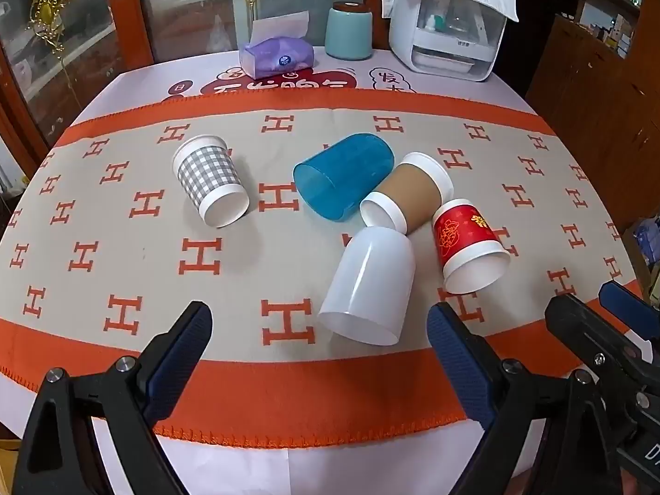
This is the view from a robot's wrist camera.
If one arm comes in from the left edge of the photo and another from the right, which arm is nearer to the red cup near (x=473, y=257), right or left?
right

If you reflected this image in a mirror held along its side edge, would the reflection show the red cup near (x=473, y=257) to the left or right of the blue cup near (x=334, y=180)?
left

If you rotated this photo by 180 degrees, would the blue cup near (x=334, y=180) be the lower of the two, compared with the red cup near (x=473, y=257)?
yes

